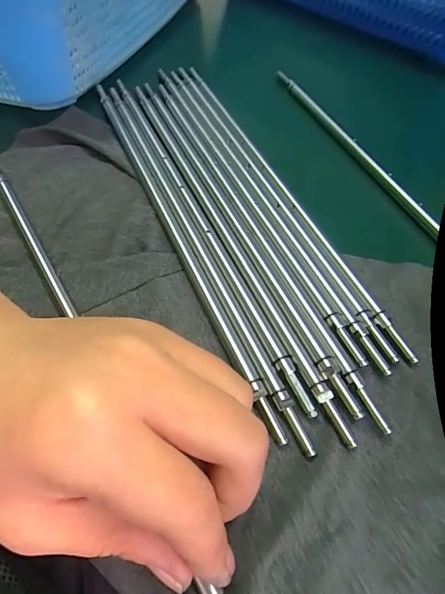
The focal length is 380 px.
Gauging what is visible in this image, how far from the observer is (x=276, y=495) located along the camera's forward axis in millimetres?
140

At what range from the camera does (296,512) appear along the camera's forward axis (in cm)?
13.5

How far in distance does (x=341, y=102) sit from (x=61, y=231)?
0.33 metres

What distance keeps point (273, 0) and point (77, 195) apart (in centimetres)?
33.0

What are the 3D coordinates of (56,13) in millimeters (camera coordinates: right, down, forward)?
(-99, -169, 227)

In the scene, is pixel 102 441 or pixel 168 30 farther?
pixel 168 30

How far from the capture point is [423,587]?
0.13m

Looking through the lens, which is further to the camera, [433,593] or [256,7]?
[256,7]

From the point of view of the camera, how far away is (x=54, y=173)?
0.776 ft

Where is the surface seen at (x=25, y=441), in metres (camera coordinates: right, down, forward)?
(-0.047, 0.034, 0.091)

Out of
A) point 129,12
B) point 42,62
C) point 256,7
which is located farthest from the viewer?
point 256,7

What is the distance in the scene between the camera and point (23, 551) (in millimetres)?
113

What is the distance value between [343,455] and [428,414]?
0.143 ft

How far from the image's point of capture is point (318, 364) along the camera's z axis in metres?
0.16

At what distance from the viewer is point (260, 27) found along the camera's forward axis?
0.45m

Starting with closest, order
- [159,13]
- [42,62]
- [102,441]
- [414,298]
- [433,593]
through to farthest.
[102,441] → [433,593] → [414,298] → [42,62] → [159,13]

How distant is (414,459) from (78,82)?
30.9cm

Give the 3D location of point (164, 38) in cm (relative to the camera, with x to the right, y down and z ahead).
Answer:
(-5.7, -25.3, 37.3)

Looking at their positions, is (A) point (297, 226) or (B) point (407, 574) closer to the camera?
(B) point (407, 574)

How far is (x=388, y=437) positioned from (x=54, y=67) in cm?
29.7

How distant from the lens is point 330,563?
127 mm

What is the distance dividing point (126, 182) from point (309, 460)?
0.614ft

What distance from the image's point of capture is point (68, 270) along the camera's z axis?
0.20m
